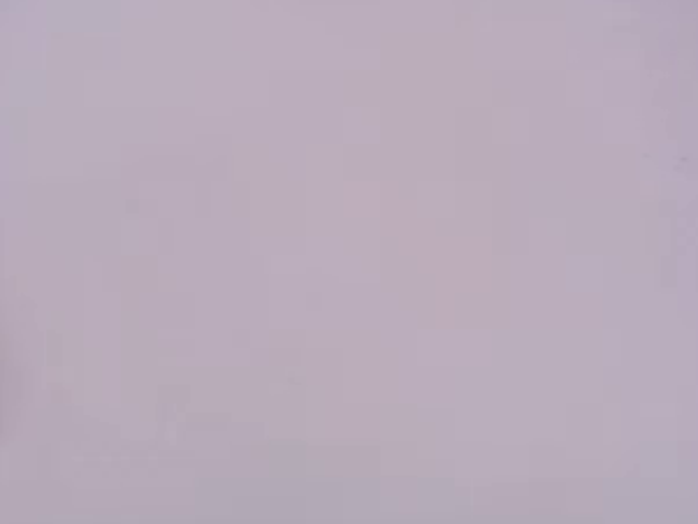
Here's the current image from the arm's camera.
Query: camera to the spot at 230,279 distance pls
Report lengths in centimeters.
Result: About 28.9 centimeters
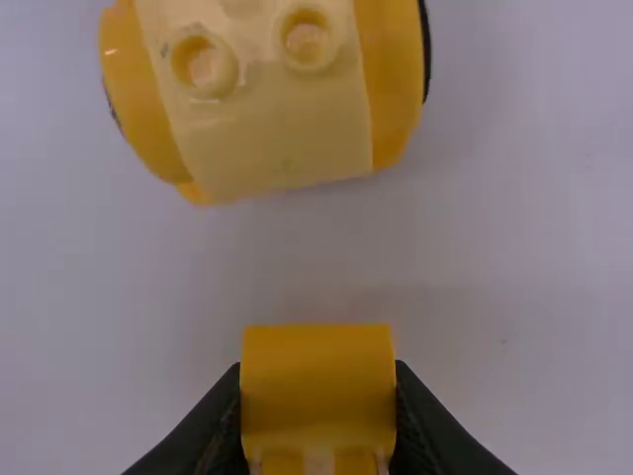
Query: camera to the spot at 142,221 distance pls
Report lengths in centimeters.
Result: About 10.7 centimeters
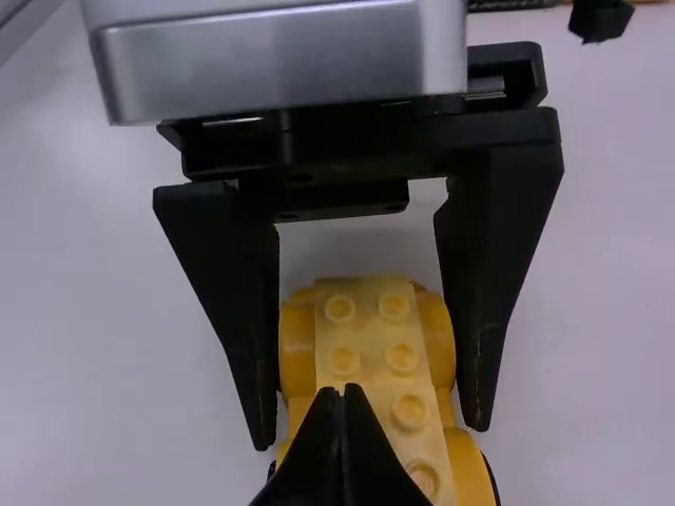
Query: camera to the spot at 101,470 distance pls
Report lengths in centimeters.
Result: About 13.5 centimeters
